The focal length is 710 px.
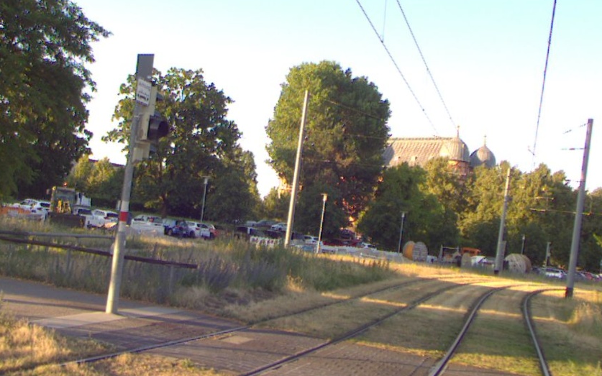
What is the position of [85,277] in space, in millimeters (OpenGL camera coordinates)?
(-4017, -1602, -12793)

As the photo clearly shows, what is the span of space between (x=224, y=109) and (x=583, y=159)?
42752mm

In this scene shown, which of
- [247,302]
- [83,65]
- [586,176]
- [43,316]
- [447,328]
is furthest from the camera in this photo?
[586,176]

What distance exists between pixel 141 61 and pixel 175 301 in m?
4.17

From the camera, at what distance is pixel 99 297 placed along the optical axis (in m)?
11.8

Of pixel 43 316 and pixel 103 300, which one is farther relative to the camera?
pixel 103 300

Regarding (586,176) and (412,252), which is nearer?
(586,176)

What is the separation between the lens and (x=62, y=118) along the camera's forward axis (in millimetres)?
26924

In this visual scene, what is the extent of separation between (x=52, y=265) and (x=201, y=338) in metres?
5.37

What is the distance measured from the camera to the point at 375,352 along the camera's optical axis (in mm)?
10558

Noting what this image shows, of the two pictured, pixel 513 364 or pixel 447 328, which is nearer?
pixel 513 364

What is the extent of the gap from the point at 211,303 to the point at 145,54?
476 cm

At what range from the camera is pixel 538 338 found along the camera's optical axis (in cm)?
1675

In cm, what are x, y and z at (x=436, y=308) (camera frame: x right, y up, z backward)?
(381, -332, -2071)

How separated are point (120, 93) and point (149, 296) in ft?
203

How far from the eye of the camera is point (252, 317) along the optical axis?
12.5 metres

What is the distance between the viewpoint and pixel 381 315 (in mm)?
16480

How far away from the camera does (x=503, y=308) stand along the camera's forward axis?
24153mm

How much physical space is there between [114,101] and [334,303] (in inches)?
2301

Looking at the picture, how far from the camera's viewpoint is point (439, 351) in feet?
39.0

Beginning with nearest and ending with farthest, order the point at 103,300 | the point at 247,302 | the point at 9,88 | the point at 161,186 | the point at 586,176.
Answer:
1. the point at 103,300
2. the point at 247,302
3. the point at 9,88
4. the point at 586,176
5. the point at 161,186

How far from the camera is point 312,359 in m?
9.15

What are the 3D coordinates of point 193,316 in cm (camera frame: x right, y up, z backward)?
(-177, -203, -1143)
